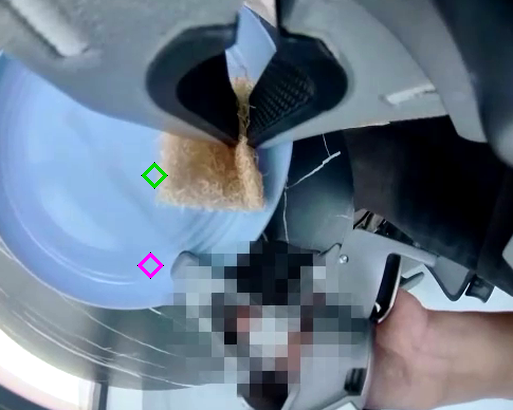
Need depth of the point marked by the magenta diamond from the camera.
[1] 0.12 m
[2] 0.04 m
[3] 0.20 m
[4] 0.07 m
1
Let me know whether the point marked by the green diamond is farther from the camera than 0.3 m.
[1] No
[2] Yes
1
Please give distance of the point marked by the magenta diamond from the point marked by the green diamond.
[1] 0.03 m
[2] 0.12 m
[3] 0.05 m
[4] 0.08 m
4
